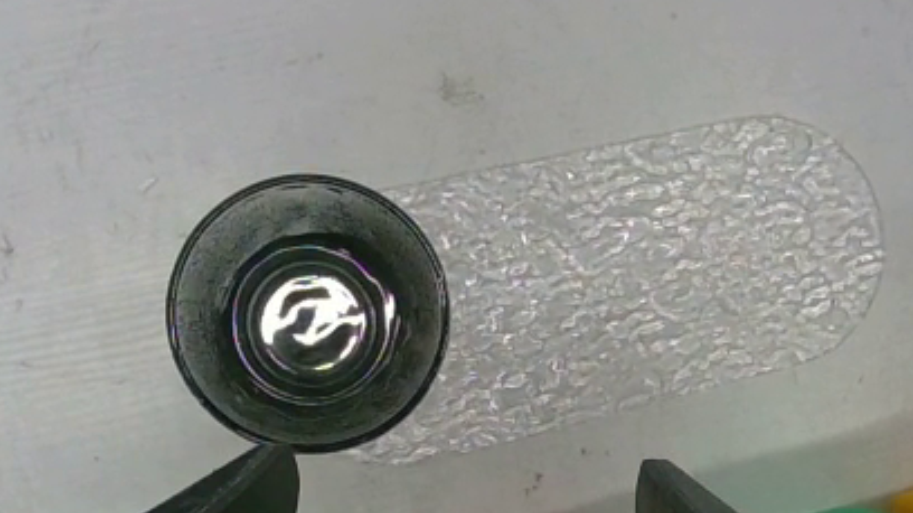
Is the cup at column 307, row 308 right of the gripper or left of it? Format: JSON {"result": "left"}
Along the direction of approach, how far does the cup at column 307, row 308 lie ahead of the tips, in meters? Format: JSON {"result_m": 0.153}
